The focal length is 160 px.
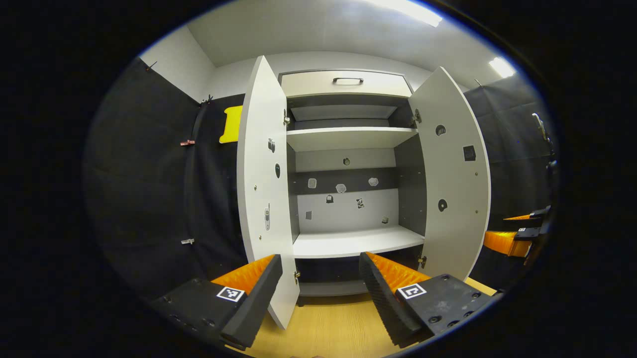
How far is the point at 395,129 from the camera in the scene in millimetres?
460

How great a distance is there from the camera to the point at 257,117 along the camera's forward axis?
259mm

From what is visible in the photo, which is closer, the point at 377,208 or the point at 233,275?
the point at 233,275

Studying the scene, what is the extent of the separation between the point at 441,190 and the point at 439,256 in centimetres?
22.8

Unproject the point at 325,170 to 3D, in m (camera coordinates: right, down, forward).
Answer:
(0.036, -0.054, 0.718)

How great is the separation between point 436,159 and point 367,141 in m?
0.292

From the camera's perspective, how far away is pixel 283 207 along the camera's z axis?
1.317 ft

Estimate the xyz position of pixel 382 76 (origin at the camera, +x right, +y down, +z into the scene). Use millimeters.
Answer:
(248, -453, 445)

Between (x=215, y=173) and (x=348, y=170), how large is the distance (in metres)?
0.742

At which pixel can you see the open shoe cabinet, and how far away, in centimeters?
[348,199], 70.7 centimeters

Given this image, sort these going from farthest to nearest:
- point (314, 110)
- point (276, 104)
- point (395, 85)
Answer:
point (314, 110) → point (395, 85) → point (276, 104)

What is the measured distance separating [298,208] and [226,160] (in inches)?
20.89

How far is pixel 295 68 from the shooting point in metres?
0.922

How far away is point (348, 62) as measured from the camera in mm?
905

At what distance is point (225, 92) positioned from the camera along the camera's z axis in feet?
2.873

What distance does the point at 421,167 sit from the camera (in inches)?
17.97

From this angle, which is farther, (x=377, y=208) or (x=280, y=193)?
(x=377, y=208)

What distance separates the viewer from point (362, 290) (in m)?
0.472
